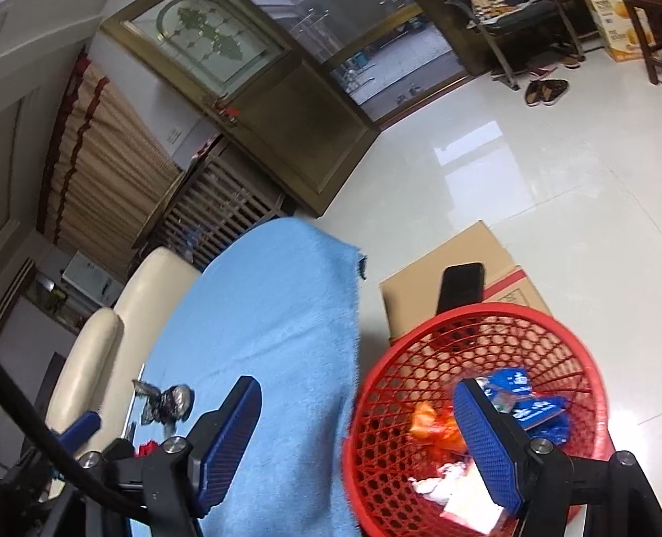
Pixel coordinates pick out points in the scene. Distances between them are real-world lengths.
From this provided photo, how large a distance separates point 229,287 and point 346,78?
7.899 ft

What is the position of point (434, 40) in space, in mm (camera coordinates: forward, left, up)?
(2009, -781, 1861)

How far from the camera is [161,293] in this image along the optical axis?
1089mm

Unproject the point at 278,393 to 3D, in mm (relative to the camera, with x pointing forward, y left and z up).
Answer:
(330, 59, -136)

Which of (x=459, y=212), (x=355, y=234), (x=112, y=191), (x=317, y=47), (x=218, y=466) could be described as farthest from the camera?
(x=112, y=191)

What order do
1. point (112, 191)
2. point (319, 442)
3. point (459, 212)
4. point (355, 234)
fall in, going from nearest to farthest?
point (319, 442) → point (459, 212) → point (355, 234) → point (112, 191)

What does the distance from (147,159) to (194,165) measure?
1169 millimetres

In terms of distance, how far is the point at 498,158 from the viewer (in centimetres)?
125.6

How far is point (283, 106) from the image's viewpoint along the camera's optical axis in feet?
6.36

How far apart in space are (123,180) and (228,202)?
1.69 m

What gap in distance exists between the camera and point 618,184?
0.73m

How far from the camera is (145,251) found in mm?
3283

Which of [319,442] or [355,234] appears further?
[355,234]

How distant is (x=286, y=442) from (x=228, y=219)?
2.33 meters

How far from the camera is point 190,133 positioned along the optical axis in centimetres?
258.3

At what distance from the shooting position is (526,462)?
0.06 meters

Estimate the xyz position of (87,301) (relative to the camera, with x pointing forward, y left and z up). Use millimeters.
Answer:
(3708, 3591, -400)

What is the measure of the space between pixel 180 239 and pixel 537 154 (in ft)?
8.72

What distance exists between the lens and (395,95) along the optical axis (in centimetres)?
246.9

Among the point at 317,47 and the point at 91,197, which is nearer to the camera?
the point at 317,47

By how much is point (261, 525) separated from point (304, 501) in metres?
0.06

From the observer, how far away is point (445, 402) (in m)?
0.32

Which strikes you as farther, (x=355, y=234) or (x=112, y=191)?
(x=112, y=191)
